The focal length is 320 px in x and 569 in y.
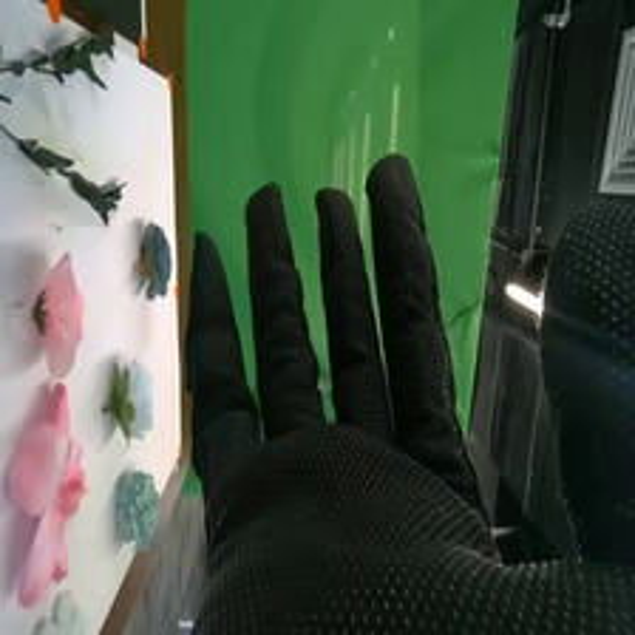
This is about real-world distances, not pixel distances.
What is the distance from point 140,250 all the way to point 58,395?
14.5 centimetres

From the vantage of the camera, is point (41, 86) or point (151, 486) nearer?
point (41, 86)

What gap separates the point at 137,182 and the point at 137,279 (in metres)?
0.06

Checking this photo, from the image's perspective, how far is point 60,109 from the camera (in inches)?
9.28

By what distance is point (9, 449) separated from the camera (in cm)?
20.3

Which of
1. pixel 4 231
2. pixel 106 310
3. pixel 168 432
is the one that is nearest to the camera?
pixel 4 231

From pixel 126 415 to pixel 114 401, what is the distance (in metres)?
0.02

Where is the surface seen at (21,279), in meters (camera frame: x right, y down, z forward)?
(-0.193, -0.013, 0.204)

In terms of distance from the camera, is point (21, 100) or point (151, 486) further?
point (151, 486)

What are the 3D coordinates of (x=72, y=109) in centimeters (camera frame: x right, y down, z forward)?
(-19.4, -9.1, 24.8)

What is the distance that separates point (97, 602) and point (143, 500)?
2.66 inches

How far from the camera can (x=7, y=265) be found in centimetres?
19.5

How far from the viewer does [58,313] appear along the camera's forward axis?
0.23m

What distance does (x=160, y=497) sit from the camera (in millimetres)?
421

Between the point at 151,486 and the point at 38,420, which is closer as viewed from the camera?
the point at 38,420

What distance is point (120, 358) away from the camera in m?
0.32

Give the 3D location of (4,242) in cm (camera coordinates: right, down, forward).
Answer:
(-19.2, -2.5, 19.3)

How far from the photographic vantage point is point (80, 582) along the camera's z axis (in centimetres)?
27.8

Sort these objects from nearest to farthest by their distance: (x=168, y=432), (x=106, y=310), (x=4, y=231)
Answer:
(x=4, y=231) < (x=106, y=310) < (x=168, y=432)

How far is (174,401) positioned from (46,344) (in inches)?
9.50

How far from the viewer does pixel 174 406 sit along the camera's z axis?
1.512 ft

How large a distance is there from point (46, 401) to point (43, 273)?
5.2 cm

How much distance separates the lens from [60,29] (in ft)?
0.77
